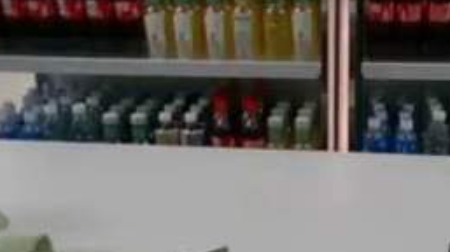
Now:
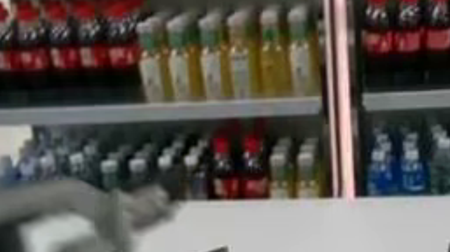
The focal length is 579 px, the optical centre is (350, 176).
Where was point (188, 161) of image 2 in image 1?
[187, 118]
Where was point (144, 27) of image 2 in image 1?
out of view
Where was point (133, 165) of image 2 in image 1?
[134, 118]
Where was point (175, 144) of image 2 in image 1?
[176, 101]
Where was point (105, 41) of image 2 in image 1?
out of view
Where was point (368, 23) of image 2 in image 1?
out of view
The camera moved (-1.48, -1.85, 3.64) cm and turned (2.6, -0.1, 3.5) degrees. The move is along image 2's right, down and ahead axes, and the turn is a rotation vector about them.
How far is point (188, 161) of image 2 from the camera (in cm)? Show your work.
In image 1: (187, 118)
Lens distortion: small
Without the rotation = (187, 118) rotated by (-2.6, 0.1, -3.5) degrees = (186, 154)
Disparity in y = 154 - 161 = -7 px, too small to triangulate
Depth by eye ≈ 146.4 cm
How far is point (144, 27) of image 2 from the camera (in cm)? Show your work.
In image 1: out of view, so can't triangulate
Depth by eye ≈ 137.6 cm
